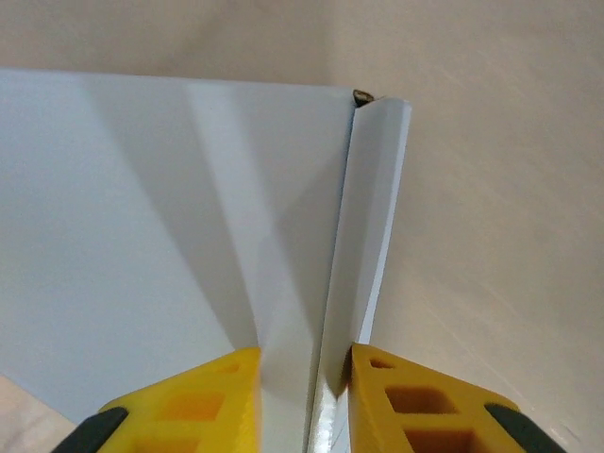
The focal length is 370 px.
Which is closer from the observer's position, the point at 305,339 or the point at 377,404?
the point at 377,404

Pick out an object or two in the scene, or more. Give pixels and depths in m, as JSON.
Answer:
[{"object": "grey panel", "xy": [142, 208], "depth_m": 0.113}]

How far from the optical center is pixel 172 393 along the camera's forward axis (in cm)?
6.9

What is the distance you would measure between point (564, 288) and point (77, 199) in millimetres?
146

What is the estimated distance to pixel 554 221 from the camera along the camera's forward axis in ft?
0.31

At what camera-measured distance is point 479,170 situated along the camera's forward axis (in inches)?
4.00

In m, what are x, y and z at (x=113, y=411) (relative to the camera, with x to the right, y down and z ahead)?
(-0.031, 0.031, 0.063)

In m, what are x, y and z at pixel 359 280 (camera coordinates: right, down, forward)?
(0.014, 0.012, 0.084)

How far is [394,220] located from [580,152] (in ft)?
0.16

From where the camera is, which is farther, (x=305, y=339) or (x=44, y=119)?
(x=44, y=119)

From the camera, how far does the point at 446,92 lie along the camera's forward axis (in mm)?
102

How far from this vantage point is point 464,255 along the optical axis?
0.11 meters

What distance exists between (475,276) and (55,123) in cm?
14.2

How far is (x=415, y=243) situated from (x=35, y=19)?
21.0 centimetres

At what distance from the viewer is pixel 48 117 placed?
12.3 cm

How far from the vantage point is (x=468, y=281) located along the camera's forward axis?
0.11m

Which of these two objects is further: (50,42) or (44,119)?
(50,42)

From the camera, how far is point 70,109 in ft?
0.39
